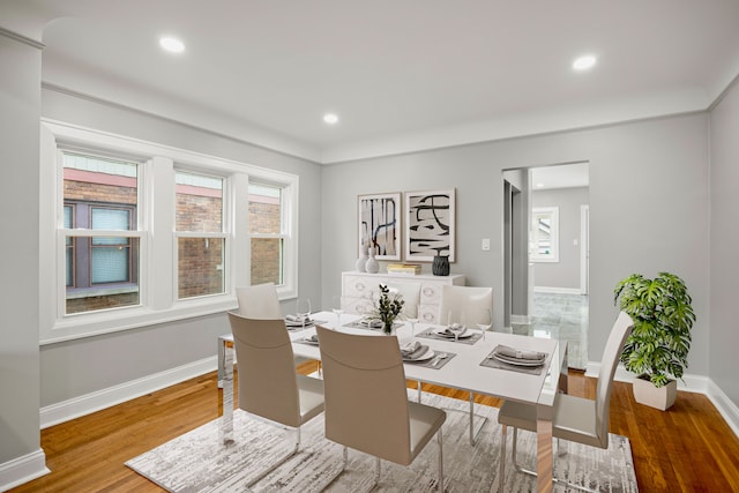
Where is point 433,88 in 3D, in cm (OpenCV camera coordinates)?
(54, -134, 324)

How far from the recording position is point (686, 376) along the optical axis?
3340 millimetres

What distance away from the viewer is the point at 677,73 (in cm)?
293

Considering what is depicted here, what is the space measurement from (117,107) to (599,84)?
156 inches

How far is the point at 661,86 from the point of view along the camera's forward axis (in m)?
3.17

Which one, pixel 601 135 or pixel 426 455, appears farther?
pixel 601 135

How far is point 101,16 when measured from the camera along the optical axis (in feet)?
7.23

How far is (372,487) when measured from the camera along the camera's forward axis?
6.73 ft

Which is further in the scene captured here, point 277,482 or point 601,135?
point 601,135

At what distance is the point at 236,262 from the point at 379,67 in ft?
8.22

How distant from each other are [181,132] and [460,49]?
2610 mm

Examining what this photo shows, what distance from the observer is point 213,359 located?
12.8ft

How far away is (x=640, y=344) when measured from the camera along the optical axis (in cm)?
309

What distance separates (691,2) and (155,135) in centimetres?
388

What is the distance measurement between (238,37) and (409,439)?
249 centimetres

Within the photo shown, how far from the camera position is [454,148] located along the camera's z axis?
4.39 meters

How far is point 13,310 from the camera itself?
2096mm

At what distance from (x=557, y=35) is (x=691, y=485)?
8.79 feet

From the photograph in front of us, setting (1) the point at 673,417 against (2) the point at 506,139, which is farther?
(2) the point at 506,139

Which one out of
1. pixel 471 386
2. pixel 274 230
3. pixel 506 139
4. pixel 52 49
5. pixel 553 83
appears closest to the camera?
pixel 471 386

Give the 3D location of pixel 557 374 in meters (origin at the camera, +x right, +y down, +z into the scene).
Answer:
(1.06, 0.72, 2.16)

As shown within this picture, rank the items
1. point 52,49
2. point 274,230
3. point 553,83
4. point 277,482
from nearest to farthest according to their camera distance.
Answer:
point 277,482
point 52,49
point 553,83
point 274,230

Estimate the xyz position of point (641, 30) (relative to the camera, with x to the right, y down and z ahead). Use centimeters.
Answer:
(165, -131, 233)
